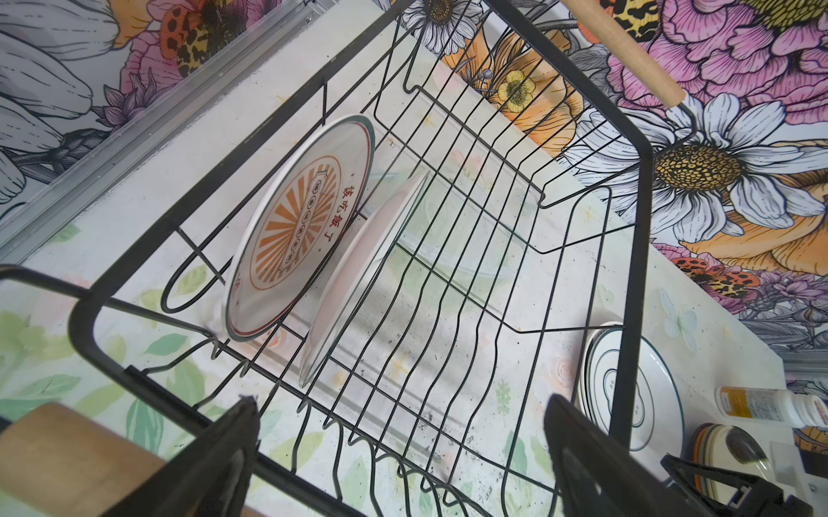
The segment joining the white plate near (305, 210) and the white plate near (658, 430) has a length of 57.1 cm.
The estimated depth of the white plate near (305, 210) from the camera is 22.4 cm.
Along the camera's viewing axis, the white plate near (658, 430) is 43.1 cm out.
